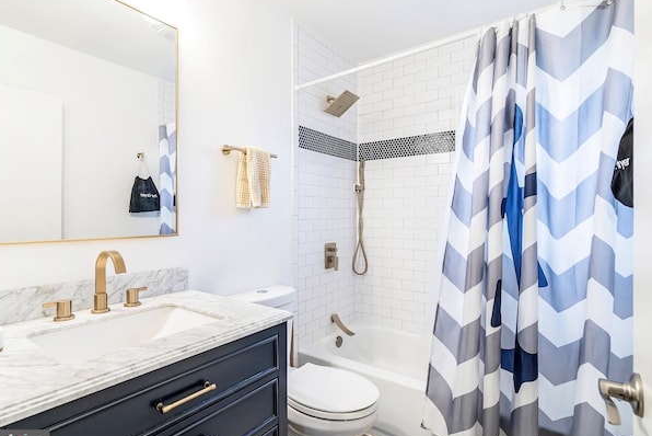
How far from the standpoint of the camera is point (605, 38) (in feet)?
4.64

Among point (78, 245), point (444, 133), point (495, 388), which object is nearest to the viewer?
point (78, 245)

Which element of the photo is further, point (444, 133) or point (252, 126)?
point (444, 133)

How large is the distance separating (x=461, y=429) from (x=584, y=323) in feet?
2.38

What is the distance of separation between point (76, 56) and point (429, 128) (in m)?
2.22

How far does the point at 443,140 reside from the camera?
2598 millimetres

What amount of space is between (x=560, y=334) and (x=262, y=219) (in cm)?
160

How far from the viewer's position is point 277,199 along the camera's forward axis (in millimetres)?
2189

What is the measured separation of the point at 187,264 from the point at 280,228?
69cm

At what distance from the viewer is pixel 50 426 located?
692mm

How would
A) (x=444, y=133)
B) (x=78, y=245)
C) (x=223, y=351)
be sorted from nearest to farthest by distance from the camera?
(x=223, y=351), (x=78, y=245), (x=444, y=133)

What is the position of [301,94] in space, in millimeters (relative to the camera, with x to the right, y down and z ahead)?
(-171, -855, 2383)

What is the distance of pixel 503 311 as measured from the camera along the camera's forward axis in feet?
5.24

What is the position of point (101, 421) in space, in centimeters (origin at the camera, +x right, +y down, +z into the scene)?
(-51, 46, 77)

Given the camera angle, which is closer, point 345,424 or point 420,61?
point 345,424

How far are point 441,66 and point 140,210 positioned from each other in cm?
230

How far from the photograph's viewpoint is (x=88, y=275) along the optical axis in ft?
4.30

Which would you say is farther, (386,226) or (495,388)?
(386,226)

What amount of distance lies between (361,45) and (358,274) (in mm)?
1865

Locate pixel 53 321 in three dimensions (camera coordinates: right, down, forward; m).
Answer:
(-0.91, 0.35, 1.14)

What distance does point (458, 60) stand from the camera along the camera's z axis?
2.52 meters

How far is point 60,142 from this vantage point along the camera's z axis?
1.26 metres

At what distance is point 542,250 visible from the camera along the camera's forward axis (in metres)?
1.56
